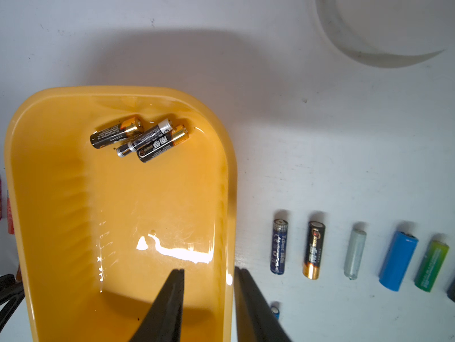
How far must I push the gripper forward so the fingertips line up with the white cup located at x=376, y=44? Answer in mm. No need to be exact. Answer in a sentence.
The white cup located at x=376, y=44 is 114 millimetres ahead.

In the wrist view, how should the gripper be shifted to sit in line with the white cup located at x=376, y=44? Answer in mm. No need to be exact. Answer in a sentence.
Correction is 133 millimetres to the right and 103 millimetres up.

